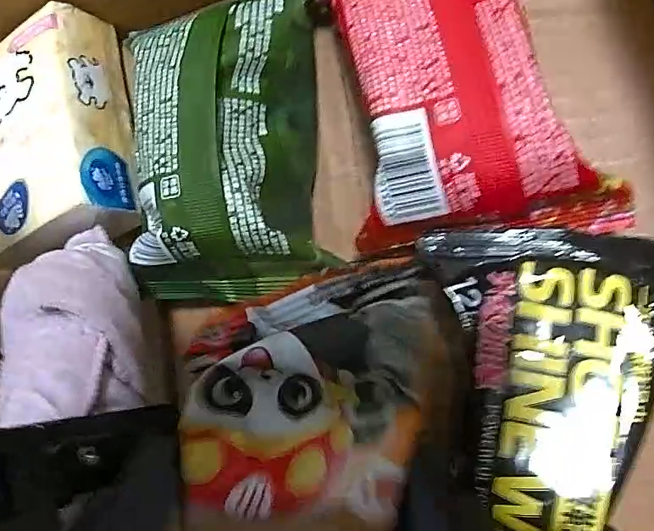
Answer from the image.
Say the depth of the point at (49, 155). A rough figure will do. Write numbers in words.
Six inches
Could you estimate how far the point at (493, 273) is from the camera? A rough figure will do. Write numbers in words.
Five inches
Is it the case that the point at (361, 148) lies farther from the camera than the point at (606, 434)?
Yes
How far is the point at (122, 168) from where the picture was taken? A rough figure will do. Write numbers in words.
Seven inches
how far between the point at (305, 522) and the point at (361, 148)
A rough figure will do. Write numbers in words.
Four inches
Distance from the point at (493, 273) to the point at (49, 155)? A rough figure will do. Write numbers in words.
Five inches
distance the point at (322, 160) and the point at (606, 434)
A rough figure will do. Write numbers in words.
Four inches
